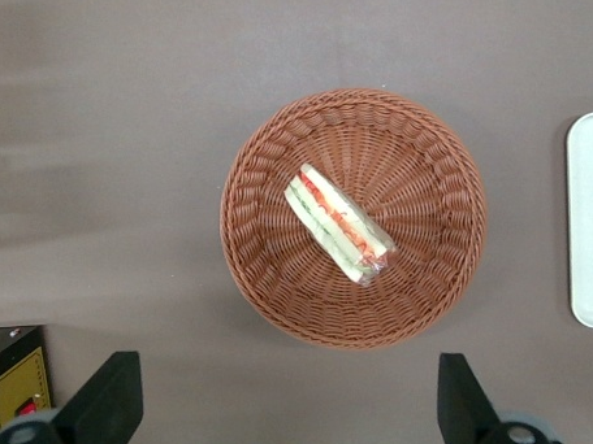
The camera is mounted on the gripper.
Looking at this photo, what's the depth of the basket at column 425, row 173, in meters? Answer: 0.59
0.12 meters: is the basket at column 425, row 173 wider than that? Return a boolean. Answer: true
